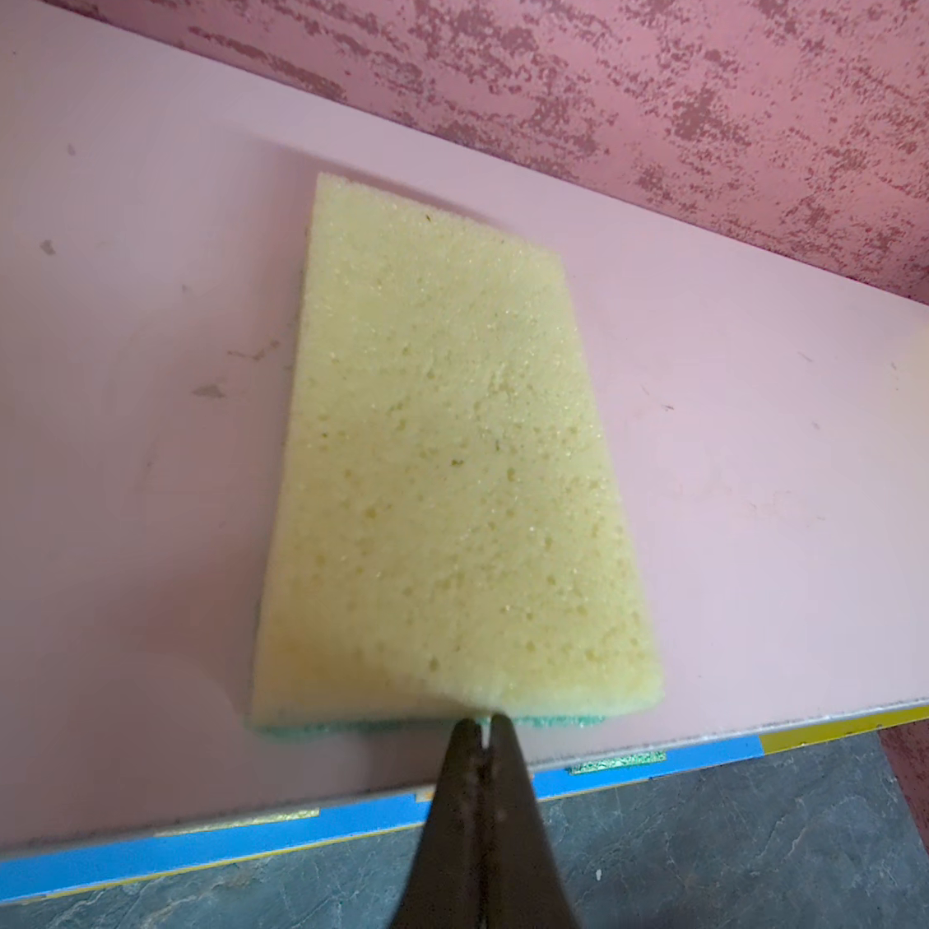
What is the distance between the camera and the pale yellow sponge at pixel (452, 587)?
9.8 centimetres
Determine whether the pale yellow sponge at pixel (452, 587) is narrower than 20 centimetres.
yep
